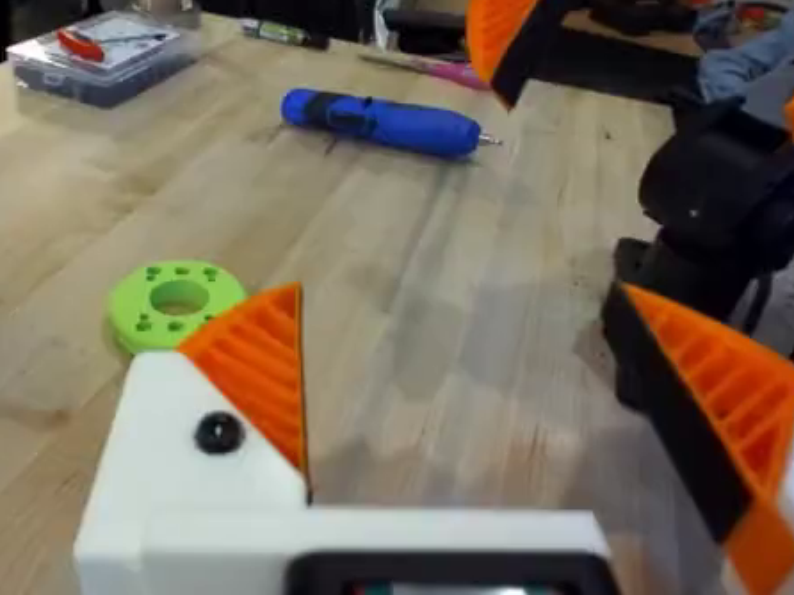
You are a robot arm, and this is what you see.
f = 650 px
the blue screwdriver at (380,118) span across	0.044 m
approx. length of the blue screwdriver at (380,118)	0.212 m
